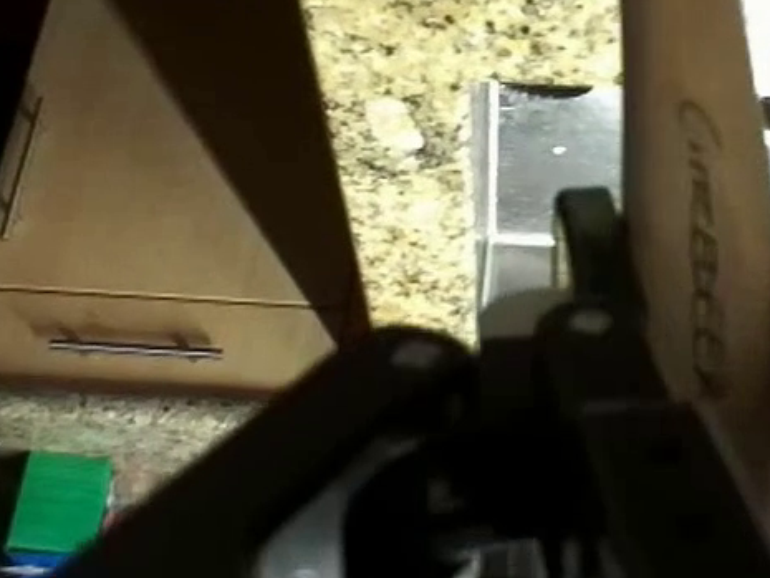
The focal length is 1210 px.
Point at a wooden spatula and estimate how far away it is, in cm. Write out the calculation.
Pixel: (704, 227)
Edge pixels: (623, 48), (744, 31)
Size in pixels = √((744 − 623)² + (48 − 31)²) = 122 px
True size ≈ 1.6 cm
Distance = focal length × true size ÷ size in pixels = 1210 × 1.6 ÷ 122 = 15.9 cm
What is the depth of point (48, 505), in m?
1.494
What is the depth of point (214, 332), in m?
1.456
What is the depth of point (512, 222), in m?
1.151
